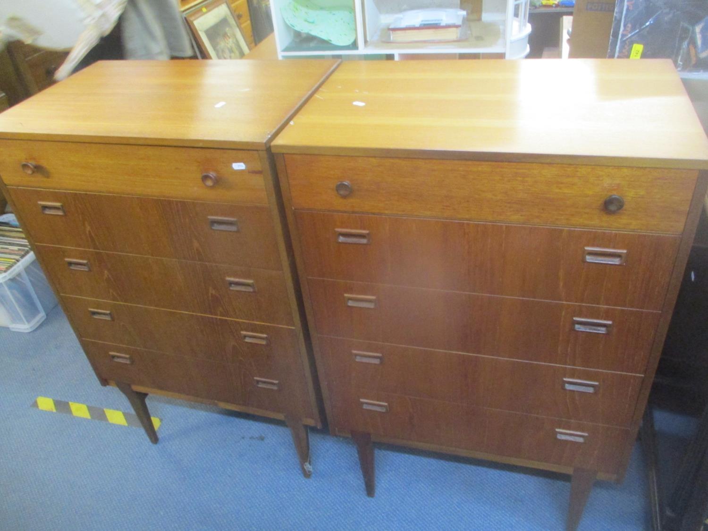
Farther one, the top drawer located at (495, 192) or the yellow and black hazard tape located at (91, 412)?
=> The yellow and black hazard tape
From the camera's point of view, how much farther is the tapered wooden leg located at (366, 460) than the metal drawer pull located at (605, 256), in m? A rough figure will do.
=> 0.5 m
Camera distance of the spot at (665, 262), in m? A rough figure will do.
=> 1.3 m
